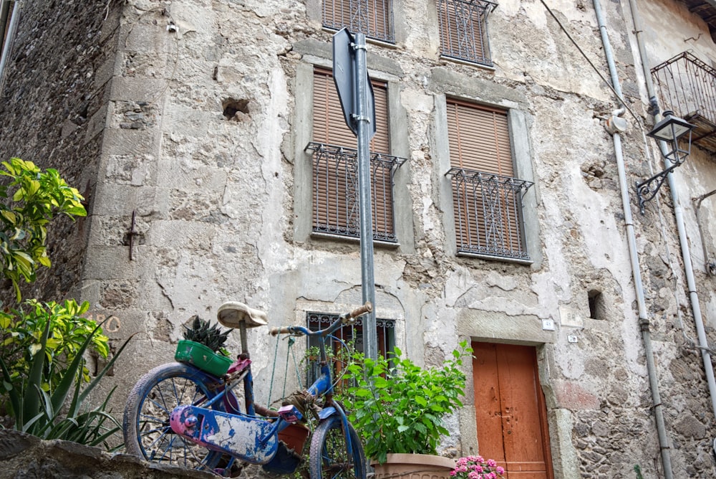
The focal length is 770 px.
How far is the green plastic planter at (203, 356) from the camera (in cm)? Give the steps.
Endpoints: (176, 347), (229, 367)
Real size ≈ 30.8 cm
Size in pixels = √((229 − 176)² + (367 − 347)²) = 57 px
Depth = focal length × real size ÷ size in pixels = 770 × 30.8 ÷ 57 = 416.1 cm
